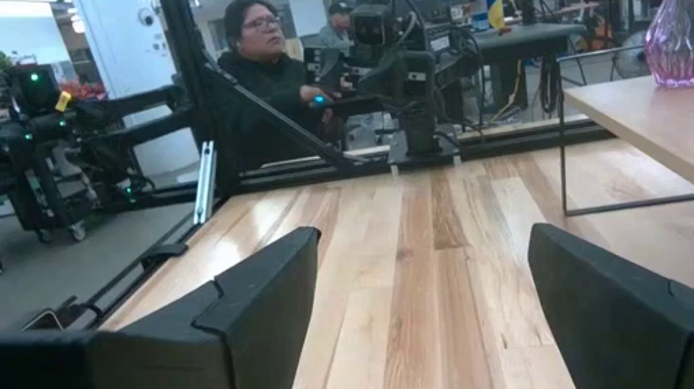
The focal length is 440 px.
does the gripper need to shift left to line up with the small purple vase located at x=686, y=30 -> No.
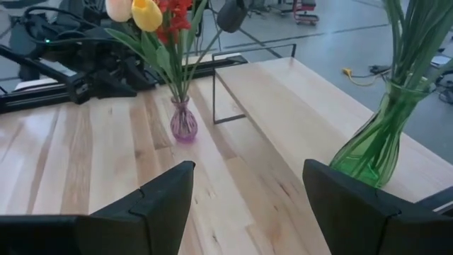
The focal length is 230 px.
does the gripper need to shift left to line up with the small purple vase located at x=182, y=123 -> Yes.
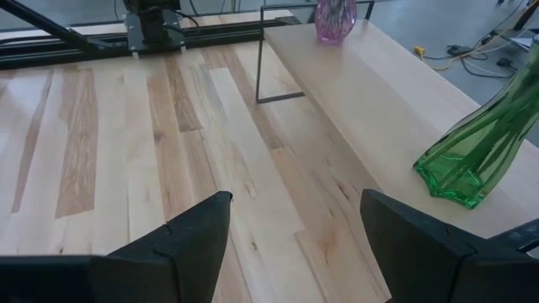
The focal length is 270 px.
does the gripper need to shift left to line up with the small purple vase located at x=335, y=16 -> No.
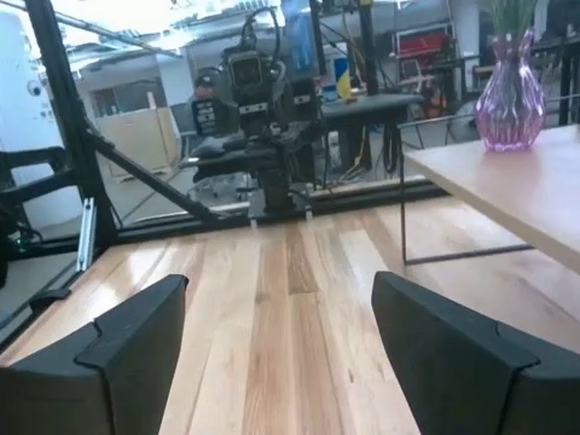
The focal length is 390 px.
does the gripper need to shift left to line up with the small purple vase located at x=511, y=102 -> No.
